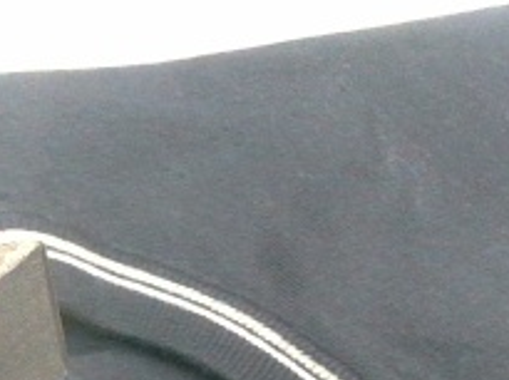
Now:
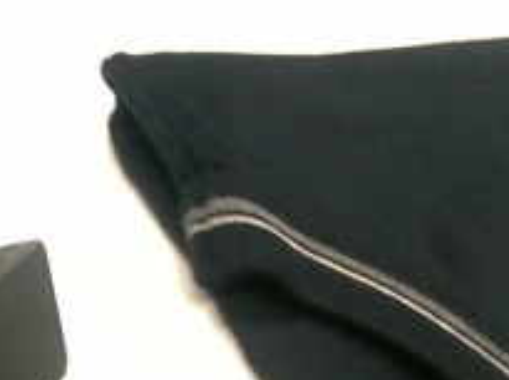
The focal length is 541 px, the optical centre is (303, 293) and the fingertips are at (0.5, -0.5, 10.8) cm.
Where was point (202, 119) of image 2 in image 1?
out of view
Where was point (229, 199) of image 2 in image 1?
[10, 232]
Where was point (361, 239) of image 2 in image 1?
[180, 256]
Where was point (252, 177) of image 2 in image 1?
[45, 204]
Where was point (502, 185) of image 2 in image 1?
[352, 181]
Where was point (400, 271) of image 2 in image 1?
[217, 287]
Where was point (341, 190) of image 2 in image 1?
[162, 205]
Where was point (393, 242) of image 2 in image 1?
[217, 255]
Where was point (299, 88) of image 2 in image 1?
[122, 100]
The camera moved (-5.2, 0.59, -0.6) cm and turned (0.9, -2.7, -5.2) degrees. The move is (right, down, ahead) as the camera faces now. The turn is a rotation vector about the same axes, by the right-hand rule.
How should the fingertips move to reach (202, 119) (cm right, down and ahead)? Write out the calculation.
In image 1: out of view, so can't triangulate
Depth by eye ≈ 19.1 cm
Right of the camera = (x - centre x) * depth / focal length = (202 - 303) * 19.1 / 541 = -3.6 cm
Down from the camera = (y - centre y) * depth / focal length = (119 - 293) * 19.1 / 541 = -6.1 cm
From the fingertips = (right, down, depth) - fingertips = (-3.6, -6.1, 19.1) - (0.5, -0.5, 10.8) = (-4.1, -5.6, 8.3) cm
Between the fingers? no
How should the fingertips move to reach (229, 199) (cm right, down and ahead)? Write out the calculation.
In image 1: (10, 232)
Lens distortion: small
Corrected for the turn = (10, 232) rotated by (-0.9, 2.7, 5.2) degrees = (49, 217)
Shift in x = 49 - 229 = -180 px
Pixels from centre = 49 - 303 = -254 px
Depth = (focal length * move right - pixels from centre * move ahead) / shift = (541 * (-5.2) - (-254) * (-0.6)) / (-180) = (-2813.2 - 152.4) / (-180) = -2965.6 / (-180) = 16.5 cm
Right of the camera = (x - centre x) * depth / focal length = (229 - 303) * 16.5 / 541 = -2.3 cm
Down from the camera = (y - centre y) * depth / focal length = (199 - 293) * 16.5 / 541 = -2.9 cm
From the fingertips = (right, down, depth) - fingertips = (-2.3, -2.9, 16.5) - (0.5, -0.5, 10.8) = (-2.8, -2.4, 5.7) cm
Between the fingers? no
